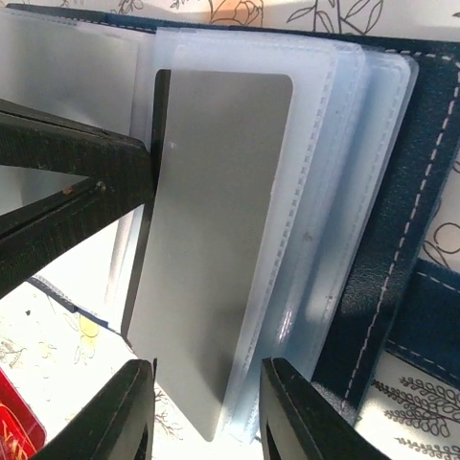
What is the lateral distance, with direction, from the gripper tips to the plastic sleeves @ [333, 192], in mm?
Roughly 25 mm to the right.
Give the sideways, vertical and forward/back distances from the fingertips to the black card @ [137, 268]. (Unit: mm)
That's 24 mm to the left, 5 mm up and 42 mm forward.
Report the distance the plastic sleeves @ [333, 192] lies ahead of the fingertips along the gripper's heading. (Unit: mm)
Roughly 13 mm ahead of the tips.
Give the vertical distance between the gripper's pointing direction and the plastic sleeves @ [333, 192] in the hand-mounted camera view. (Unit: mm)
Approximately 42 mm up.
